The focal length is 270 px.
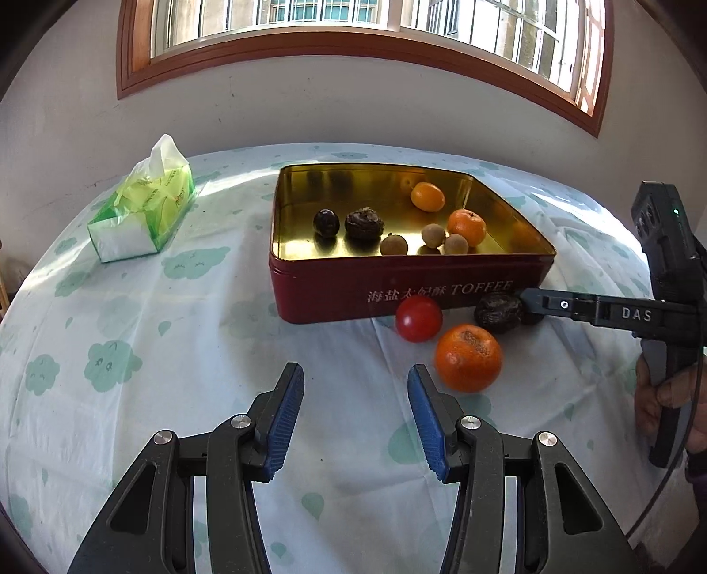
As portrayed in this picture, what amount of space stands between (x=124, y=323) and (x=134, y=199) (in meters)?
0.131

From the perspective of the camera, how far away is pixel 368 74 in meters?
0.482

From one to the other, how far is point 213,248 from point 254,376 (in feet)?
0.481

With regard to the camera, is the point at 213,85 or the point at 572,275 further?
the point at 213,85

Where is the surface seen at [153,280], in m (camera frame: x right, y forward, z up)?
(-0.182, 0.196, 0.017)

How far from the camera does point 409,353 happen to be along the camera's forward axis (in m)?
0.170

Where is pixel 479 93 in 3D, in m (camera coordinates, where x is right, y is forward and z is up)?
(0.331, 0.510, 0.547)

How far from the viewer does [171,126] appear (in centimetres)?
48.9

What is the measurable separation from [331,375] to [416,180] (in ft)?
0.837

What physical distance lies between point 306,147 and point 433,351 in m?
0.479

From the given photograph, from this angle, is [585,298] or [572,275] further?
[572,275]

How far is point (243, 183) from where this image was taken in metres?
0.343

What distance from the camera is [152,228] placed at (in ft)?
0.676

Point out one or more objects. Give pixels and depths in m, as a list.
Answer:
- green tissue pack (141, 207): 0.196 m
- tomato (418, 318): 0.162 m
- cloud-print tablecloth (133, 330): 0.157 m
- red toffee tin (411, 282): 0.171 m

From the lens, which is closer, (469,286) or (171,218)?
(469,286)

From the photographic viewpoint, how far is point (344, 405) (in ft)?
0.466

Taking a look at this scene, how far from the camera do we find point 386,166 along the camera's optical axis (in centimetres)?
28.5

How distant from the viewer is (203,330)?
0.166 metres
